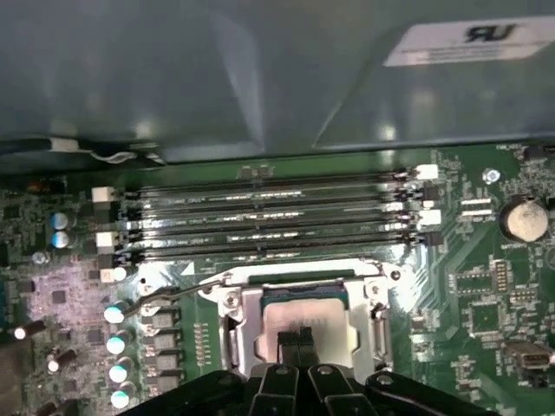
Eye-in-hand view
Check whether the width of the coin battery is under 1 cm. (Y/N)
N.
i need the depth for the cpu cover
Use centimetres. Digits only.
16.6
